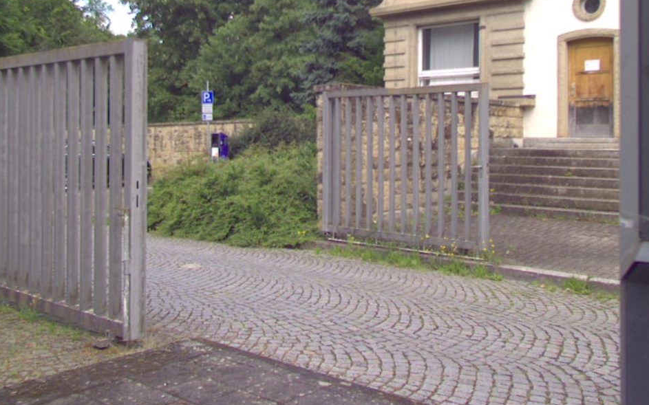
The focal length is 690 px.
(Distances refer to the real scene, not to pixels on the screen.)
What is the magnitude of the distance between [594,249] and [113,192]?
6.97 m

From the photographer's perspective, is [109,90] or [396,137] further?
[396,137]

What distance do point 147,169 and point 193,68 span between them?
4432 cm

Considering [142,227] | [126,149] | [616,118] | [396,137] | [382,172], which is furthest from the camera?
[616,118]

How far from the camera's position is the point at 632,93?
1425 cm

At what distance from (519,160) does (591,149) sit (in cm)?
131

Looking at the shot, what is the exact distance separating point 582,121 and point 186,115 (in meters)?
29.7

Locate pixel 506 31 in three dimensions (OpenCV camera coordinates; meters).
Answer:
(4.19, -3.83, 15.76)

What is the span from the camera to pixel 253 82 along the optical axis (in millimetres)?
38809

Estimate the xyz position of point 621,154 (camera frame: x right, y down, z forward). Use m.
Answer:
(5.36, -0.86, 12.69)

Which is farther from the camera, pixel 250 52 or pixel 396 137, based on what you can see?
pixel 250 52

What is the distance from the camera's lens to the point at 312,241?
10.6 meters

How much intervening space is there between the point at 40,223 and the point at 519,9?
12745mm

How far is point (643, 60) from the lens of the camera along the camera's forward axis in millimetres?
14050

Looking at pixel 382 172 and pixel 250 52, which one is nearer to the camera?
pixel 382 172

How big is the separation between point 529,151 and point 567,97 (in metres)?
2.17

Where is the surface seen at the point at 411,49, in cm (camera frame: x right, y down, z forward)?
(220, -381, 1740)

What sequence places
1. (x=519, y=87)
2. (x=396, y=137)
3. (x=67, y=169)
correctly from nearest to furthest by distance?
1. (x=67, y=169)
2. (x=396, y=137)
3. (x=519, y=87)

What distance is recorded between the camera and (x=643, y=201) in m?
11.4

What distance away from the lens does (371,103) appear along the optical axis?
32.5 feet

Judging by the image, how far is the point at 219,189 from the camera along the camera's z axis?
12095mm

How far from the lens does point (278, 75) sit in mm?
37147

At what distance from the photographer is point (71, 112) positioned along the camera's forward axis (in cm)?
524
